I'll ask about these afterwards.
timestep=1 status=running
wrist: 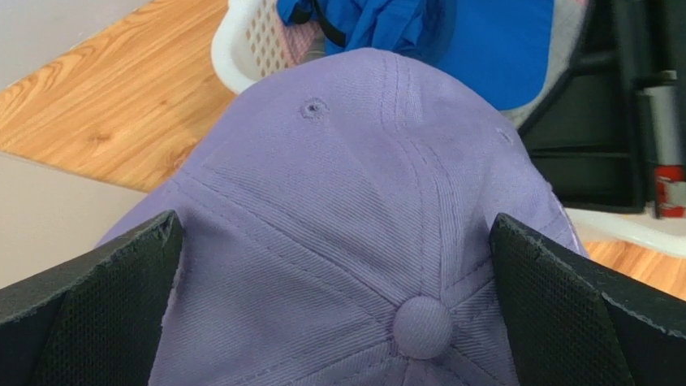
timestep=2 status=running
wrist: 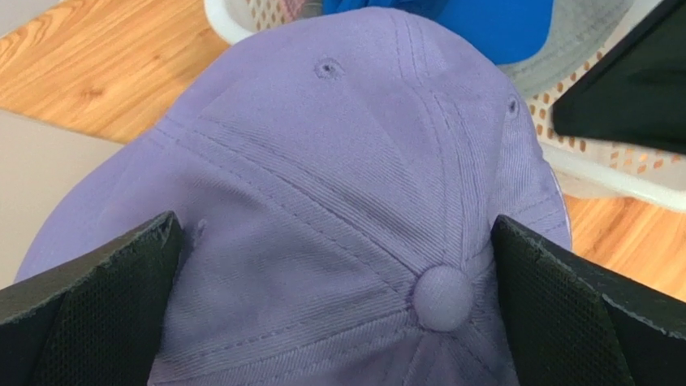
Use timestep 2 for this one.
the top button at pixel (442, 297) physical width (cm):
1.5
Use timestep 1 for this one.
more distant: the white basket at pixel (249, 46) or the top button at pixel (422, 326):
white basket
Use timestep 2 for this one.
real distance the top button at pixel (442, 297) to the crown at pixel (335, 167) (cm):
4.1
